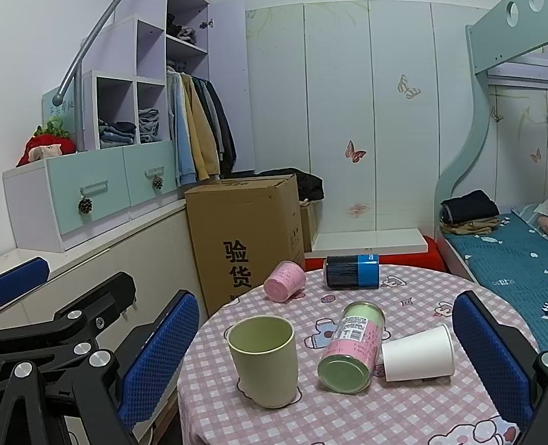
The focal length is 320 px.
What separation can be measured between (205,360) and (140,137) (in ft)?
3.769

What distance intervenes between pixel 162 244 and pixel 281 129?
1.067 m

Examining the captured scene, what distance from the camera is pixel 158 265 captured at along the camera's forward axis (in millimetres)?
1207

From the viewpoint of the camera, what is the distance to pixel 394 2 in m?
1.512

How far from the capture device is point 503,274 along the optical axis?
1.038 meters

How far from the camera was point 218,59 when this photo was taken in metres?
1.786

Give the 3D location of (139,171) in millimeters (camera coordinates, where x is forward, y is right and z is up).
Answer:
(1241, -569, 203)

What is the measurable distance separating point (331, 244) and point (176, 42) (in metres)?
1.434

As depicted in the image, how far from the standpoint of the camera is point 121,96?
3.932 ft

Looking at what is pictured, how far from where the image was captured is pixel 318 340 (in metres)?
0.489

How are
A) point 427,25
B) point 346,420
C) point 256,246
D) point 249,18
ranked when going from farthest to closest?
point 249,18, point 427,25, point 256,246, point 346,420

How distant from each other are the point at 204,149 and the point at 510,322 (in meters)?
1.459

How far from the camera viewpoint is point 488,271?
3.616 feet

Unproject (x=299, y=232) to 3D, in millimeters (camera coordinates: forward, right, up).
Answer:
(1552, 125, -48)

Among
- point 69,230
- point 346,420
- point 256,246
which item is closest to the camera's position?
point 346,420

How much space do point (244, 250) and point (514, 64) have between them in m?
1.920

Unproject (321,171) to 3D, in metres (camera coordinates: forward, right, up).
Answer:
(1.920, 0.288, 0.315)

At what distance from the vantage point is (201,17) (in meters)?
1.721

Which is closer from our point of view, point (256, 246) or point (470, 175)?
point (256, 246)

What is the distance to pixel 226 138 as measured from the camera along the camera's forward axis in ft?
5.892

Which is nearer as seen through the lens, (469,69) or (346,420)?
(346,420)

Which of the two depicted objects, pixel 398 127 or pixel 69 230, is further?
pixel 398 127

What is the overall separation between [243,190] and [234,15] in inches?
49.09
